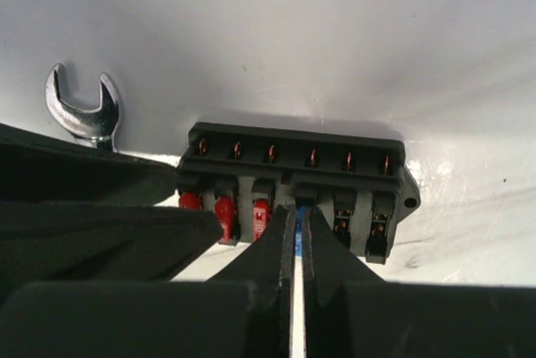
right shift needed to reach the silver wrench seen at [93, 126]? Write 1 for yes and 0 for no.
0
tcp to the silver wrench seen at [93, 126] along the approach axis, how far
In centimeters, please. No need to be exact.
about 5 centimeters
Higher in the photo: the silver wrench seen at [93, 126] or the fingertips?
the silver wrench seen at [93, 126]
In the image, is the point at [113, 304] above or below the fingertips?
below
